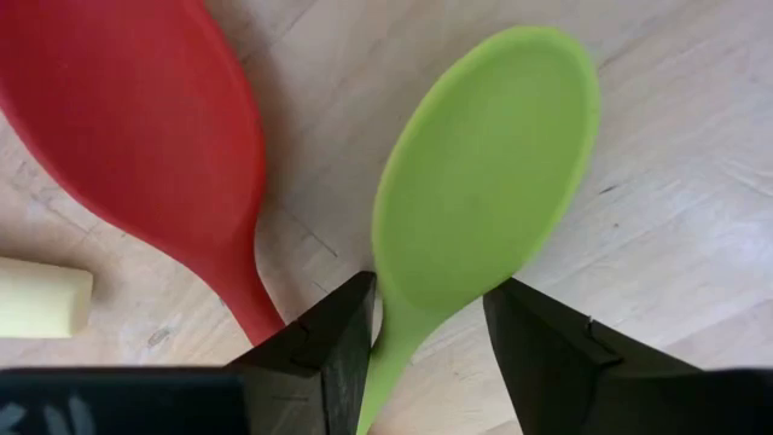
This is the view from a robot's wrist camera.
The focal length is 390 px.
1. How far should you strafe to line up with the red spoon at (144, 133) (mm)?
66 to the left
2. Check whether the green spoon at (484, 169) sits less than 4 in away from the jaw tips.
yes
